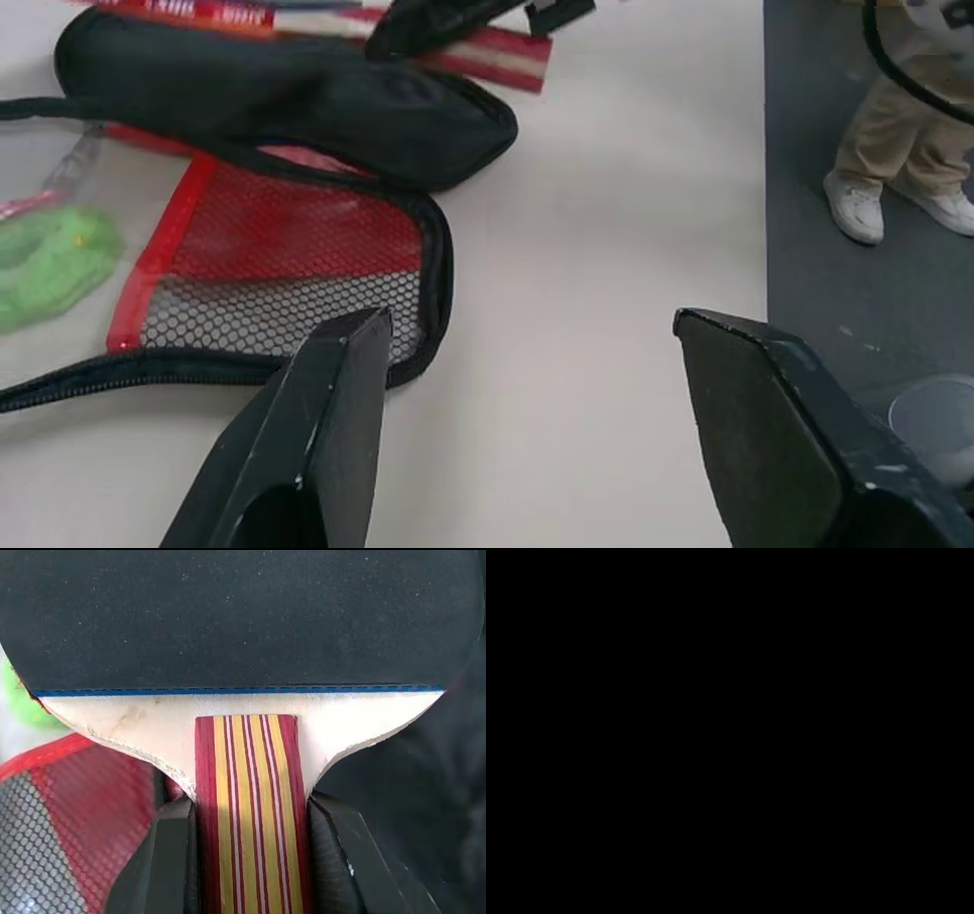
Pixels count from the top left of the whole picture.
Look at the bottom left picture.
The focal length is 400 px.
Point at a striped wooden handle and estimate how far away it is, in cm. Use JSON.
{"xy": [247, 830], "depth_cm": 8.1}
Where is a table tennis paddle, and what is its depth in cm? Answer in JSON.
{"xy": [235, 609], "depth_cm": 10.5}
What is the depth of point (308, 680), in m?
0.102
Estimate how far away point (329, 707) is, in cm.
10.1
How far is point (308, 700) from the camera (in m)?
0.102
